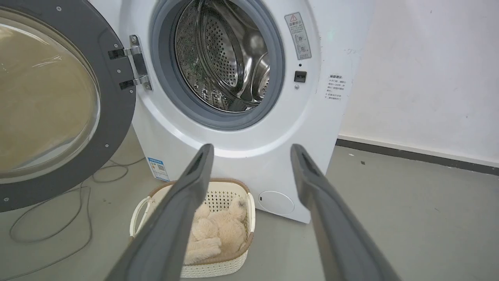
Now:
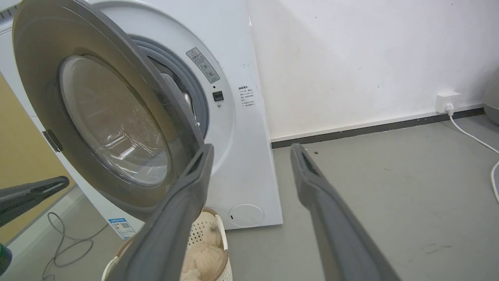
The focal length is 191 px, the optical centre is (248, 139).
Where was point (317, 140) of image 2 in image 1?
[368, 149]
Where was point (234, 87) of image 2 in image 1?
[325, 73]
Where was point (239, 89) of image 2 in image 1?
[330, 77]
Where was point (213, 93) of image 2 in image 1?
[296, 72]
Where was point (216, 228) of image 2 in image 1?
[244, 204]
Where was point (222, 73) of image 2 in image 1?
[317, 52]
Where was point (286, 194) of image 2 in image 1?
hidden
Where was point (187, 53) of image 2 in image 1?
[285, 16]
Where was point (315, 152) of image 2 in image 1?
[362, 162]
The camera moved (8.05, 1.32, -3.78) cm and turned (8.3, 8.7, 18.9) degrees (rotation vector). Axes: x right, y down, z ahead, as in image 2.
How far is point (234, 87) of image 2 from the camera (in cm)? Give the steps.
Same point in image 1: (325, 73)
Lens distortion: small
Corrected for the turn = (325, 73) rotated by (-8.3, -8.7, -18.9) degrees = (272, 89)
Shift in x = 272 - 234 = 38 px
Pixels from centre = 272 - 248 = 24 px
Depth = (focal length * move right - pixels from centre * move ahead) / shift = (191 * 8.05 - 24 * (-3.78)) / 38 = (1537.55 - (-90.72)) / 38 = 1628.27 / 38 = 42.8 cm
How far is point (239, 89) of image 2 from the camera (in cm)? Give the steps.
Same point in image 1: (330, 77)
Lens distortion: small
Corrected for the turn = (330, 77) rotated by (-8.3, -8.7, -18.9) degrees = (278, 91)
Shift in x = 278 - 239 = 39 px
Pixels from centre = 278 - 248 = 30 px
Depth = (focal length * move right - pixels from centre * move ahead) / shift = (191 * 8.05 - 30 * (-3.78)) / 39 = (1537.55 - (-113.4)) / 39 = 1650.95 / 39 = 42.3 cm
